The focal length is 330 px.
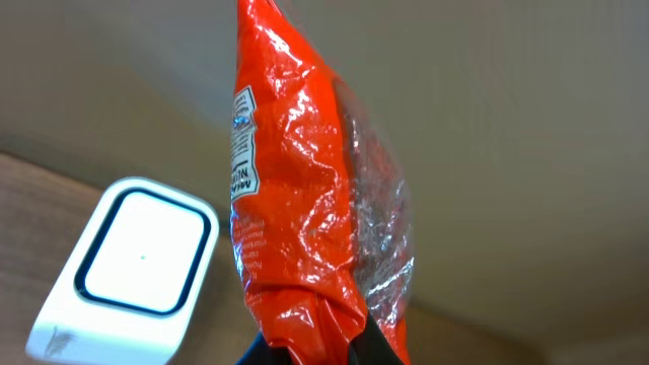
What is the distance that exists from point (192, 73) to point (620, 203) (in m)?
0.421

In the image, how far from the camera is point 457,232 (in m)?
0.375

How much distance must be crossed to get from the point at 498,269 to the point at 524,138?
0.232m

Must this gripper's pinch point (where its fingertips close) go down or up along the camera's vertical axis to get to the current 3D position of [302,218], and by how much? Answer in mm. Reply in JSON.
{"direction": "up", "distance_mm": 26}

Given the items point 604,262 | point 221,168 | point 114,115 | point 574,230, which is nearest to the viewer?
point 114,115

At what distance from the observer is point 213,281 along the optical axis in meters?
0.333

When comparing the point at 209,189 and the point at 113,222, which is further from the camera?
the point at 209,189

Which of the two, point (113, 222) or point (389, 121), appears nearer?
point (113, 222)

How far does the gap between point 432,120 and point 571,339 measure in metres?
0.640

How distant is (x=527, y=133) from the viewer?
0.270 m

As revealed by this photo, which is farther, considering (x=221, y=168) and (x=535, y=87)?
(x=221, y=168)

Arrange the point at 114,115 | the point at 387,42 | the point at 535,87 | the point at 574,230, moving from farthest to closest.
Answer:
the point at 574,230 → the point at 114,115 → the point at 535,87 → the point at 387,42

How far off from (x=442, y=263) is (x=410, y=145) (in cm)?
21.3

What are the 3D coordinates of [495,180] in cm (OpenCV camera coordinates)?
(16.6, 0.0, 31.2)

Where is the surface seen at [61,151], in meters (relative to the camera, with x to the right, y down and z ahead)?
(-0.233, -0.027, 0.292)

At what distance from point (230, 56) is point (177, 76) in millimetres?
44

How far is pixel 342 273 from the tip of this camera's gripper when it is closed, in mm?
27

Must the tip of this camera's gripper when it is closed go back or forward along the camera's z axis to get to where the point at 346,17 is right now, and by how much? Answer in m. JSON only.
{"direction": "forward", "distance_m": 0.112}

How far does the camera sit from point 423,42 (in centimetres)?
21.8

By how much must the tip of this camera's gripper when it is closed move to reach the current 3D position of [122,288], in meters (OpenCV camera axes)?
(-0.134, 0.037, 0.125)

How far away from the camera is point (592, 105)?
25.0 centimetres

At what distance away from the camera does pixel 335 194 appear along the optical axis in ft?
0.256

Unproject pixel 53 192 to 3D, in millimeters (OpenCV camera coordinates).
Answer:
(-238, 10, 289)

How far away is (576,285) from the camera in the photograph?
46.7cm

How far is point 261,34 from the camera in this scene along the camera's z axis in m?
0.085

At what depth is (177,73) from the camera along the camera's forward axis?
0.236 m

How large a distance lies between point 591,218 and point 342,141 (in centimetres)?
39.7
